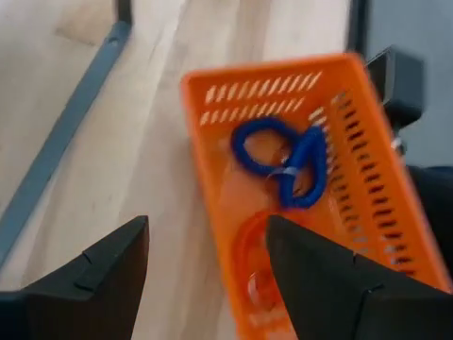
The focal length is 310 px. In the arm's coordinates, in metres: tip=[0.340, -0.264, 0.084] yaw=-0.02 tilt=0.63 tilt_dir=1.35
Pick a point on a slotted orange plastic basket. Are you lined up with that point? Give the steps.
Slotted orange plastic basket: pixel (373, 189)
Going straight down, the gripper lands at: (176, 239)
Offset right in the picture ≈ 0.117 m
Offset up in the picture ≈ 0.029 m
Picture right, in the arm's axes = (cos(yaw), sin(yaw)) = (cos(-0.02), sin(-0.02)) = (1.000, -0.020)
Picture up, in the arm's axes = (-sin(yaw), cos(yaw)) = (0.020, 1.000)
Move = offset right × picture right + offset up × picture up = 0.117 × (1.000, -0.020) + 0.029 × (0.020, 1.000) = (0.118, 0.027) m
Target = tip + move = (0.340, -0.264) + (0.118, 0.027) = (0.458, -0.237) m
Length of the move = √(0.118² + 0.027²) = 0.121 m
Lined up (within 0.02 m)? 0.121 ≥ 0.02, so no
